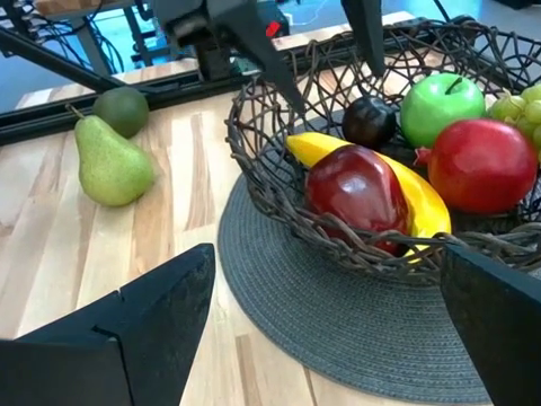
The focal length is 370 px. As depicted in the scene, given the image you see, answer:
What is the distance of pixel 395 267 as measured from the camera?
0.704 ft

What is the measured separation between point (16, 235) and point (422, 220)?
0.416 metres

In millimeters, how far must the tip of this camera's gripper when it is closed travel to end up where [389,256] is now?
100

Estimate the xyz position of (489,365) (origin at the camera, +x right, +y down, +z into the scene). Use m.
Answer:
(0.050, 0.037, 0.080)

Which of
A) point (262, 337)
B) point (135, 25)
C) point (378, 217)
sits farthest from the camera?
point (135, 25)

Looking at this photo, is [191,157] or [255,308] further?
[191,157]

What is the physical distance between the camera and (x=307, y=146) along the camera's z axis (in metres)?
0.349

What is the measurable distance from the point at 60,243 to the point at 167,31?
0.902 feet

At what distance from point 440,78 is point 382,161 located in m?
0.134

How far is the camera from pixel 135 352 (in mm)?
66

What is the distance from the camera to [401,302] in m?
0.272

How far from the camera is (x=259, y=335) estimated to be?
0.279 m

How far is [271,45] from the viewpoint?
0.760 feet

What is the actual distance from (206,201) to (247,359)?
7.32 inches

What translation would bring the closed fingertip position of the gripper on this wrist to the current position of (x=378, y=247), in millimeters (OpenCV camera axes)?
(43, 8, 100)

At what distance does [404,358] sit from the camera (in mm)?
243

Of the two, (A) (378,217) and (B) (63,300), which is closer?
(A) (378,217)

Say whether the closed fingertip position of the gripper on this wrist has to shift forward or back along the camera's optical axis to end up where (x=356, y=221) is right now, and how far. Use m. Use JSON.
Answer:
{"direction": "forward", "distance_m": 0.144}

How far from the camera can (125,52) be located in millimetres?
2935

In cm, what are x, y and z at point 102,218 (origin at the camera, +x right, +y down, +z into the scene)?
(-18.2, 1.6, 41.5)

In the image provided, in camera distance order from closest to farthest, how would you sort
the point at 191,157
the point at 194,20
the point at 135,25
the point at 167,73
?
the point at 194,20
the point at 191,157
the point at 167,73
the point at 135,25

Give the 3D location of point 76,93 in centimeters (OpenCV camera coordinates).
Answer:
(-34.0, -19.3, 66.9)

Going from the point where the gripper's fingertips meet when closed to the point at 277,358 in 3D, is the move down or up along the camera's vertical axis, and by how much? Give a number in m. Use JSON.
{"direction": "down", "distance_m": 0.093}

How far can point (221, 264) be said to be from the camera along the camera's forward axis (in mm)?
335

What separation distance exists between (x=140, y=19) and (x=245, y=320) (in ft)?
10.274

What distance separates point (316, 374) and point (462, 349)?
0.101m

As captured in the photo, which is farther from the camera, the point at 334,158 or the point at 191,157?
the point at 191,157
